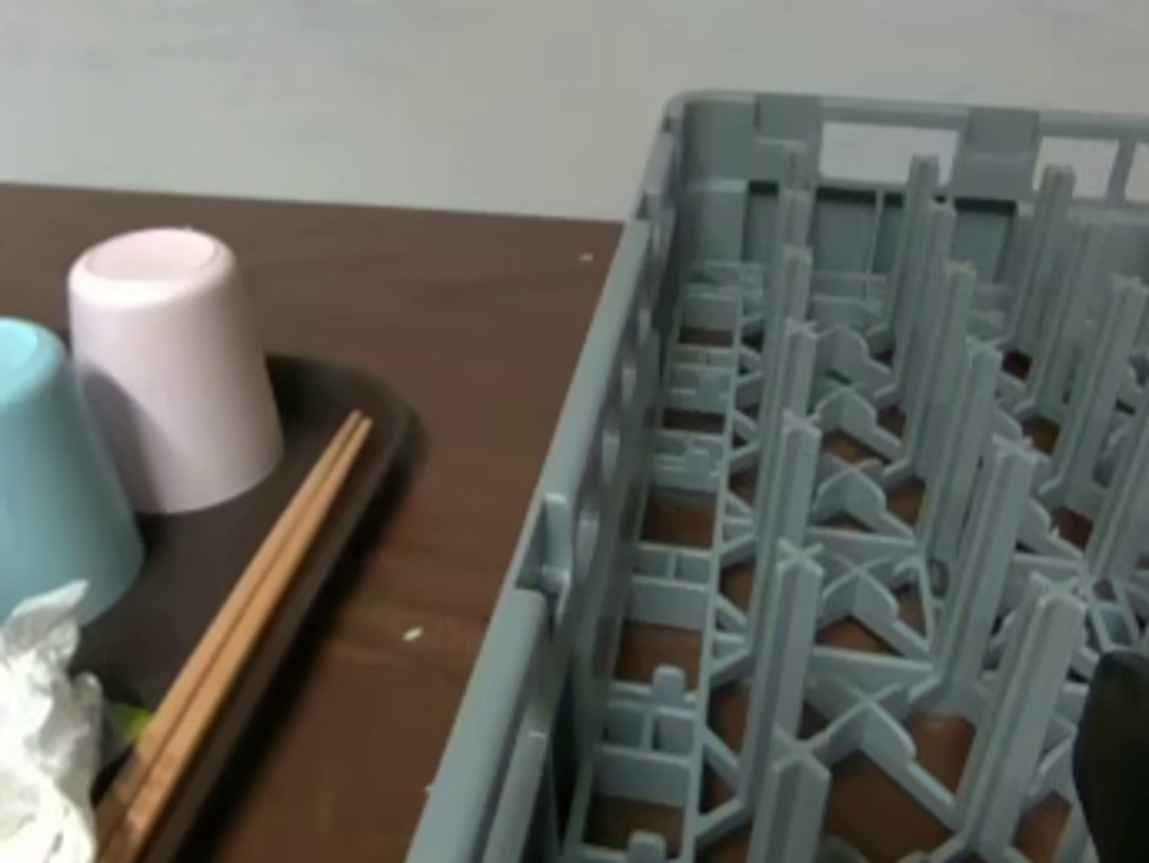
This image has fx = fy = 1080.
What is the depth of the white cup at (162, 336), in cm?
38.2
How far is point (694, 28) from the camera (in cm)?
56.4
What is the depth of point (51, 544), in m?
0.326
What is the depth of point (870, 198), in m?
0.481
